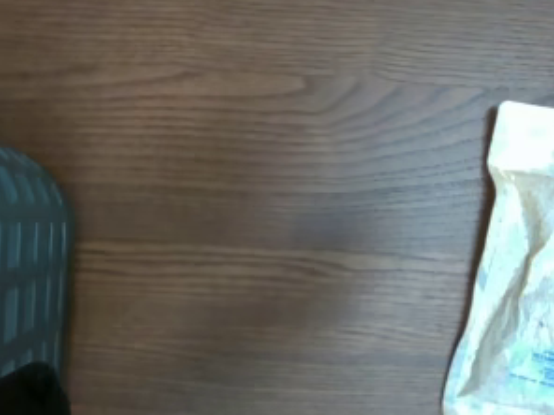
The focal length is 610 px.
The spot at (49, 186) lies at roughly 40.0 cm from the camera.
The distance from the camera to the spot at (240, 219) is 43.5 cm.
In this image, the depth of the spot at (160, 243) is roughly 44.1 cm.
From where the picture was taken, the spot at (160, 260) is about 44.1 cm away.
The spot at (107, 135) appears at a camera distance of 44.5 cm.
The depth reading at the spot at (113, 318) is 44.4 cm.
